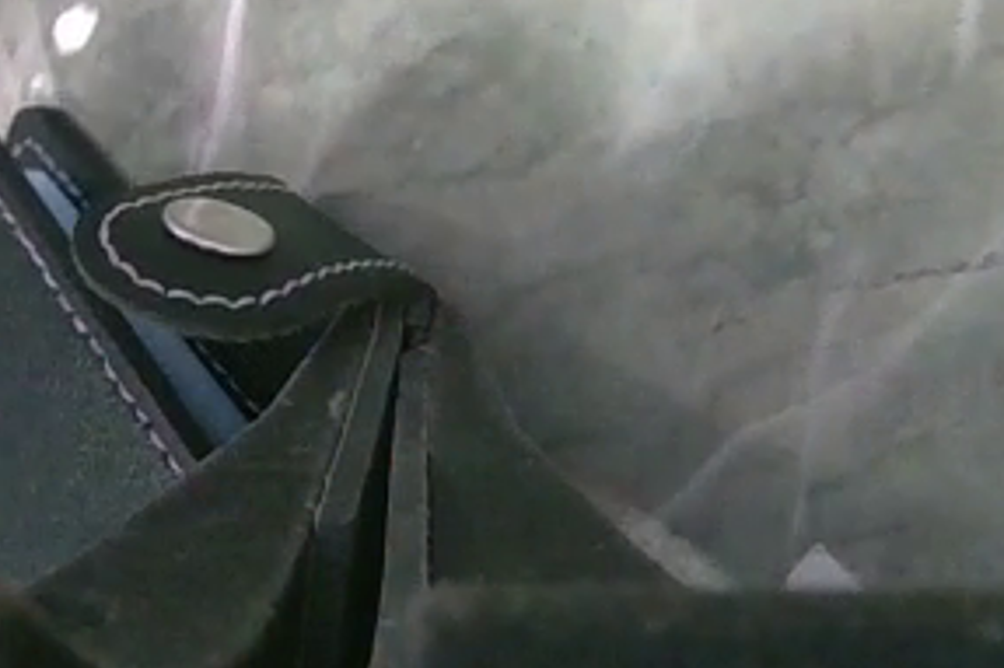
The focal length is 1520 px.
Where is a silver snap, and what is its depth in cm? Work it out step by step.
Pixel: (204, 222)
Endpoints: (162, 208), (272, 245)
Size in the image = √((272 − 162)² + (245 − 208)²) = 116 px
Real size ≈ 1.1 cm
Distance = focal length × real size / size in the image = 1520 × 1.1 / 116 = 14.4 cm
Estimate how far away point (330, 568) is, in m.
0.083
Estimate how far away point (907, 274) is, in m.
0.124
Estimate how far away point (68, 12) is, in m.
0.181
